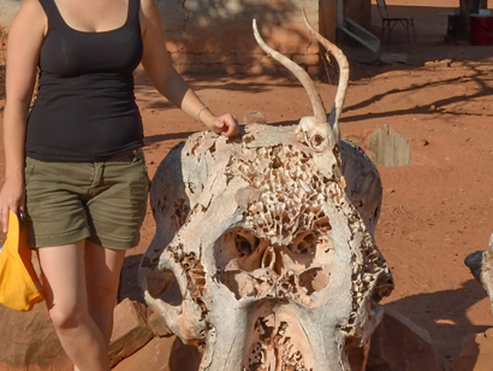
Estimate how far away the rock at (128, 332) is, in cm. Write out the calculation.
Endpoints: (125, 297), (116, 364)
Real size ≈ 27.2 cm
Apparent size = √((125 - 116)² + (364 - 297)²) = 68 px
Focal length ≈ 1040 px
Depth = focal length · real size / apparent size = 1040 · 27.2 / 68 = 416.0 cm
